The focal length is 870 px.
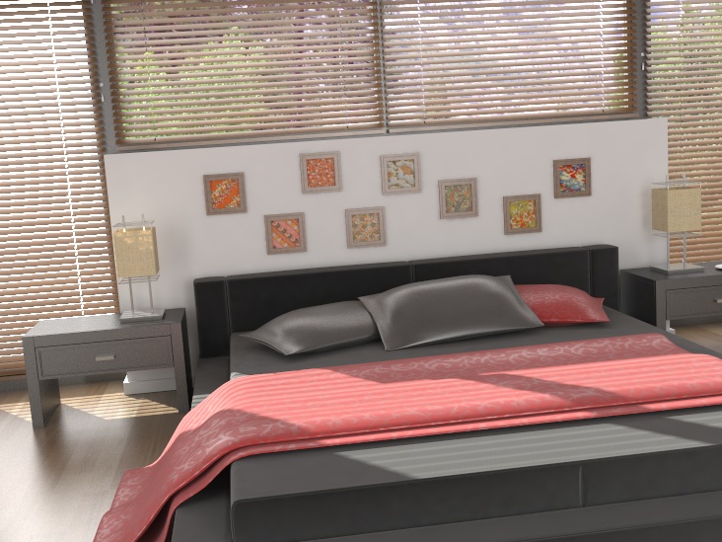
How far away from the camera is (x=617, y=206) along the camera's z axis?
4.66 metres

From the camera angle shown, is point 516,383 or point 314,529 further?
point 516,383

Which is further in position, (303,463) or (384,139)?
(384,139)

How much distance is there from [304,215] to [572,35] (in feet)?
5.86

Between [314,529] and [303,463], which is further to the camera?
[303,463]

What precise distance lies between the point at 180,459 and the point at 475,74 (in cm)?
287

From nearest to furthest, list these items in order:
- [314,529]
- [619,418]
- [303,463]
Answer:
[314,529] < [303,463] < [619,418]

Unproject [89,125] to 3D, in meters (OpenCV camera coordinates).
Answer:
(-1.41, -0.75, 4.53)

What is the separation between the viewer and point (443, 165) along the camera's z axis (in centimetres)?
449

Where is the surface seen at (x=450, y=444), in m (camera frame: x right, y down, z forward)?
(0.25, 0.50, 2.50)

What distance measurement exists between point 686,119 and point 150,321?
313cm

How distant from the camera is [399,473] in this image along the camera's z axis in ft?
7.57

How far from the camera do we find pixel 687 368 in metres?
2.94

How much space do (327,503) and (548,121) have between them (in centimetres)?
315

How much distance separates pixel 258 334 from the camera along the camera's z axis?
3829 mm

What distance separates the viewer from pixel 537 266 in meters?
4.43

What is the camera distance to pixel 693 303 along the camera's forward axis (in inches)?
170

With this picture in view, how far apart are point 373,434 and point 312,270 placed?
72.3 inches

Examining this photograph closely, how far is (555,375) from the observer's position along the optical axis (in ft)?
9.67

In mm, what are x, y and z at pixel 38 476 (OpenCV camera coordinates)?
(-1230, 784, 3318)

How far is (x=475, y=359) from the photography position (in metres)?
3.29

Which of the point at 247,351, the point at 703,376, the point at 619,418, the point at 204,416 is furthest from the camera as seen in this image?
the point at 247,351

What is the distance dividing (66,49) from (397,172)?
1.80 m
